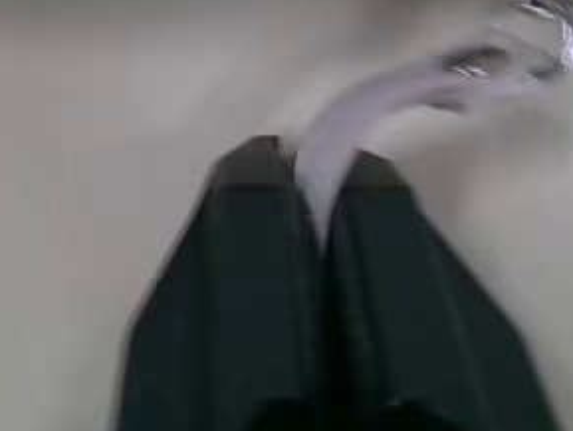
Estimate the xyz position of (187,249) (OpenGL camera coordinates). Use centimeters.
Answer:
(-0.9, -0.3, -7.2)

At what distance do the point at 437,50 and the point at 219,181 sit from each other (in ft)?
0.152

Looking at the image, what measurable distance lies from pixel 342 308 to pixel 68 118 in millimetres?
50

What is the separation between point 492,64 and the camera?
0.327 ft

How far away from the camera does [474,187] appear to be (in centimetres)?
9.9

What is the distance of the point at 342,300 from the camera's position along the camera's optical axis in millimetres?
69

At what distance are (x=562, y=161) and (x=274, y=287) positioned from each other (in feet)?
0.180

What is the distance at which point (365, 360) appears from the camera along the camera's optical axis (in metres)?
0.064

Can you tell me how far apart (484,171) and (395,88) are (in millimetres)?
16

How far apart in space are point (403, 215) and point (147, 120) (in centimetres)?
4.1

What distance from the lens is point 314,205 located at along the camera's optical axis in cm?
7.8

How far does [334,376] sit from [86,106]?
52mm

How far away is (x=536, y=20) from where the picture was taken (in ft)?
0.357

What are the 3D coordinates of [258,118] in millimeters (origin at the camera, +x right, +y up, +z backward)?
(-4, 13, -104)

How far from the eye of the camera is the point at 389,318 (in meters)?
0.066

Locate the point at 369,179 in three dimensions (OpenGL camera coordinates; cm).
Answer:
(0.8, 0.4, -7.9)

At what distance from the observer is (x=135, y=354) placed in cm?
6.4

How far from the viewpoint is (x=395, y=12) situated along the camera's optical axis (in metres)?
0.111
